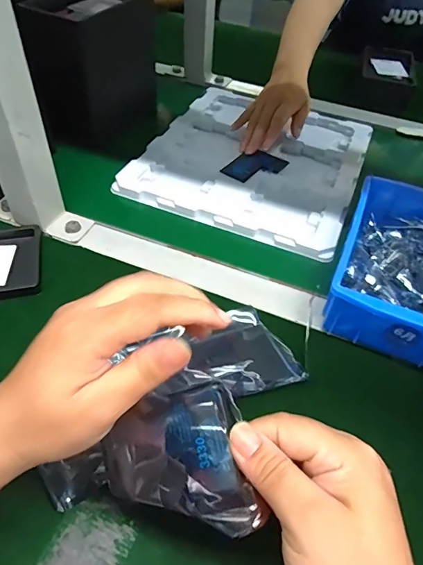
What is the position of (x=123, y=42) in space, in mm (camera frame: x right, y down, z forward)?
(-114, -308, 525)

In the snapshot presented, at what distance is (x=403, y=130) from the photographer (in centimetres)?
67.6

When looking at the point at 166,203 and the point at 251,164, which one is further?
the point at 251,164

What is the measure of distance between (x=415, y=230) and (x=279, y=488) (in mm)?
346

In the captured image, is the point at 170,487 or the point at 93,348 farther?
the point at 170,487

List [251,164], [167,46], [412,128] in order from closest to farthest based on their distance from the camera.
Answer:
[251,164] → [412,128] → [167,46]

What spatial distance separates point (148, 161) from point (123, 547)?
1.434 feet

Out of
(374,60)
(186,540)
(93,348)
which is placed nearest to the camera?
(93,348)

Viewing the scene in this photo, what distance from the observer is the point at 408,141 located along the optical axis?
0.665m

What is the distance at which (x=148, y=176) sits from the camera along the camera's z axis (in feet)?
1.732

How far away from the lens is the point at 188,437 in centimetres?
21.2

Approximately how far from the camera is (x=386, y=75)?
744 mm

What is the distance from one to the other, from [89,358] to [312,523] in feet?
0.385

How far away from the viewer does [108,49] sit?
0.508 meters

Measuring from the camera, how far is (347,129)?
0.647 metres

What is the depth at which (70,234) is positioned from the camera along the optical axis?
1.480ft

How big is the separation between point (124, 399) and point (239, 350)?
0.174 meters

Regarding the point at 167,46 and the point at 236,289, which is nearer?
the point at 236,289

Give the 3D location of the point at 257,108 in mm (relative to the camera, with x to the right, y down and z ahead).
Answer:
(65, -245, 576)

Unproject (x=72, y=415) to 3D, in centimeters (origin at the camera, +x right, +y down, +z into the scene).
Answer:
(-6.2, 5.9, 18.2)

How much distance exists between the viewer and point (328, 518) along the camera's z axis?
16.5 cm

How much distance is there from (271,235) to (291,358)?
159 mm
